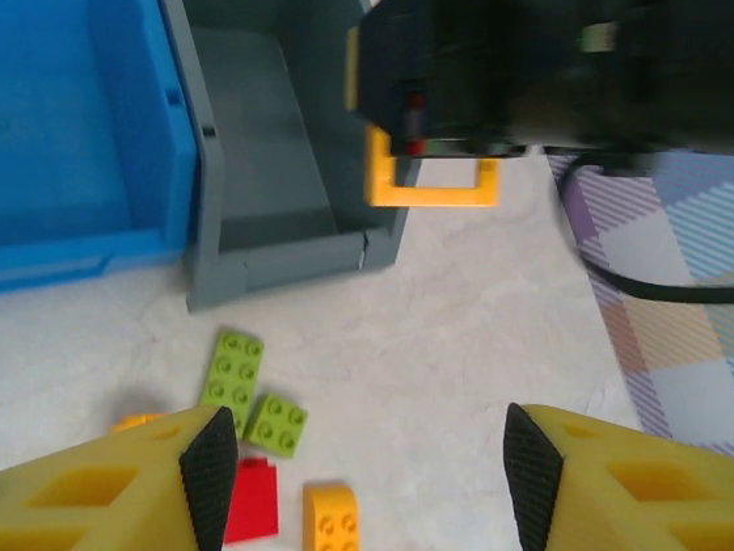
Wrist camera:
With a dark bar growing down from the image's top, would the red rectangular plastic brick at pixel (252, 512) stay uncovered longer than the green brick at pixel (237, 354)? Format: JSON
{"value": "yes"}
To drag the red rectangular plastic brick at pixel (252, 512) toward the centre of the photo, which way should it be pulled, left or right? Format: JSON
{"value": "right"}
